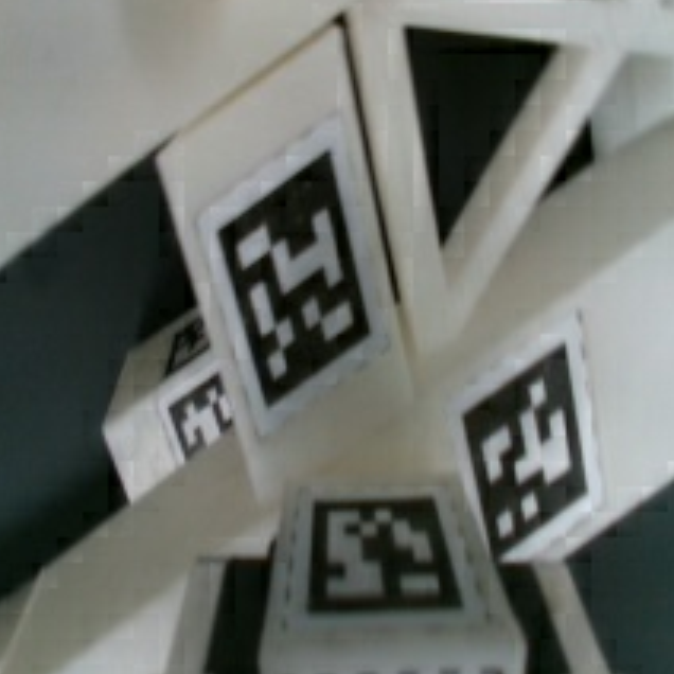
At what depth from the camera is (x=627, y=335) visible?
0.10 m

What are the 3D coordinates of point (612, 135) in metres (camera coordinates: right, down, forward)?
(0.092, -0.038, 0.168)

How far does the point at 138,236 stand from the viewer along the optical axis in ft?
0.60

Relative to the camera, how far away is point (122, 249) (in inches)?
7.24

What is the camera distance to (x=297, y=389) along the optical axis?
0.10 m

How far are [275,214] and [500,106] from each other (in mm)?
117

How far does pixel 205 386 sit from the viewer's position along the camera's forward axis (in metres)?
0.16

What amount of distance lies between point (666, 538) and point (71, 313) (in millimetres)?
250

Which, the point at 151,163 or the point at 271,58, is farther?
the point at 151,163

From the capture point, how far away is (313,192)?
0.09 m

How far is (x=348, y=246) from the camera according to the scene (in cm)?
9.4

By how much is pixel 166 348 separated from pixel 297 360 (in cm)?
9.6

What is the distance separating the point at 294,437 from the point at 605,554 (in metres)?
0.18

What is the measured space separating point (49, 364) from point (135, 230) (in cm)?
4.5

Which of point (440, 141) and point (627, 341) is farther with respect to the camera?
point (440, 141)

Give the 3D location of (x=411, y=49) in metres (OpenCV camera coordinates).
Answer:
(0.026, -0.056, 0.172)

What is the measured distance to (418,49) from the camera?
0.17 m

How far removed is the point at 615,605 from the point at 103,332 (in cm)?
22.5

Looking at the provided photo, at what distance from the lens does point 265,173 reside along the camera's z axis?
9.0 centimetres

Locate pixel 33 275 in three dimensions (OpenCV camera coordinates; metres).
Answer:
(-0.110, -0.013, 0.184)

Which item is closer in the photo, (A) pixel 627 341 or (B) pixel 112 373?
(A) pixel 627 341

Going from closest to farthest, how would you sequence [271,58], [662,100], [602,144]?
[271,58] < [662,100] < [602,144]

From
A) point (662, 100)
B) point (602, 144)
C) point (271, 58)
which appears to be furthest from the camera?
point (602, 144)
